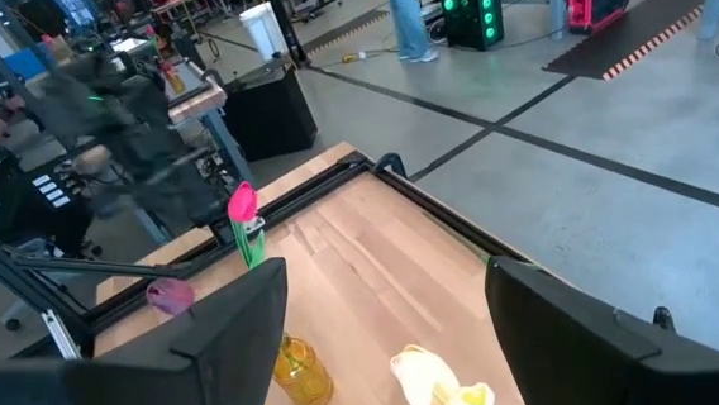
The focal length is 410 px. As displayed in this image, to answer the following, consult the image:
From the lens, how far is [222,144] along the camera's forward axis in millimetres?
2228

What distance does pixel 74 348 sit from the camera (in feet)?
2.645

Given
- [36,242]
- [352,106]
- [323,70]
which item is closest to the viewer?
[36,242]

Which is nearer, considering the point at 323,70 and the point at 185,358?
the point at 185,358

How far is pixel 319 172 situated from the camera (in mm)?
1080

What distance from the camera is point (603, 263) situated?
162.2cm

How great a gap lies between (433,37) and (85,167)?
3.303 m

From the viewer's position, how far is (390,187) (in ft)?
3.142

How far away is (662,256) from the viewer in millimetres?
1571

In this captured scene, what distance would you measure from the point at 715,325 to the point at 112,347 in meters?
1.719

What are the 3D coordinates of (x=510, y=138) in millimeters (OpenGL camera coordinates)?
(881, 374, -2440)

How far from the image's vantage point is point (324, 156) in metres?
1.150

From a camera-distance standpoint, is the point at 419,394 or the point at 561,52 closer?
the point at 419,394

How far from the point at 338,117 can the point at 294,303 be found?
2.783m

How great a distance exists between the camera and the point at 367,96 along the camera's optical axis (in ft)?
11.610

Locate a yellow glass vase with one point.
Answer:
(301, 373)

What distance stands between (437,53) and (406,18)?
1.441 ft

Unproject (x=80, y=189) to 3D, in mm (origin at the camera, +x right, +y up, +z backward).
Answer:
(-1458, 70, -2103)
